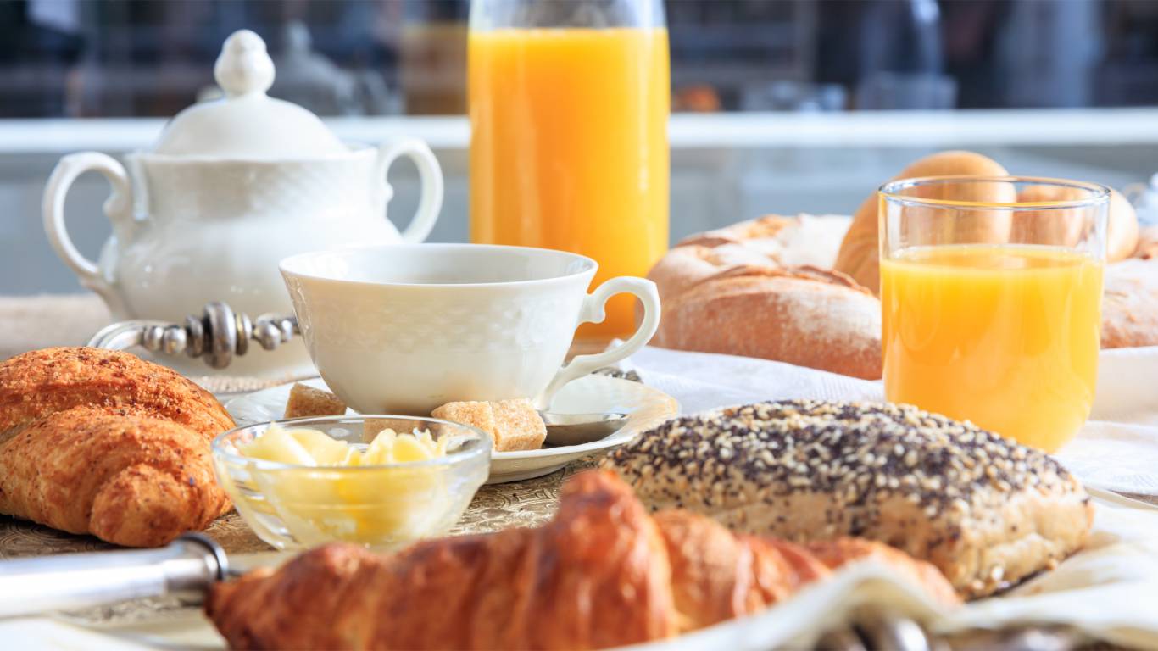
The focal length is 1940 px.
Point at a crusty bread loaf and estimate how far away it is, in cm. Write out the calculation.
Pixel: (867, 484)
Edges: (617, 449), (1090, 519)
Span in pixels = √((1090 - 617)² + (519 - 449)²) = 478 px
True span ≈ 12.6 cm
Distance = focal length × true span / span in pixels = 1940 × 12.6 / 478 = 51.1 cm
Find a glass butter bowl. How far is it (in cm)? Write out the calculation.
Pixel: (354, 486)
Edges: (225, 489), (487, 475)
Span in pixels = √((487 - 225)² + (489 - 475)²) = 262 px
True span ≈ 6.9 cm
Distance = focal length × true span / span in pixels = 1940 × 6.9 / 262 = 51.1 cm
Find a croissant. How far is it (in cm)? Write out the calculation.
Pixel: (531, 581)
Edges: (206, 609), (930, 569)
Span in pixels = √((930 - 206)² + (609 - 569)²) = 725 px
True span ≈ 16.5 cm
Distance = focal length × true span / span in pixels = 1940 × 16.5 / 725 = 44.2 cm
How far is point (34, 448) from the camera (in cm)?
54.7
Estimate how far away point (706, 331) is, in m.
0.782
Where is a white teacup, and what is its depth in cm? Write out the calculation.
Pixel: (451, 321)
Edges: (297, 321), (655, 321)
Span in pixels = 655 - 297 = 358 px
True span ≈ 11.2 cm
Distance = focal length × true span / span in pixels = 1940 × 11.2 / 358 = 60.7 cm
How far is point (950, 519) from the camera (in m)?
0.490
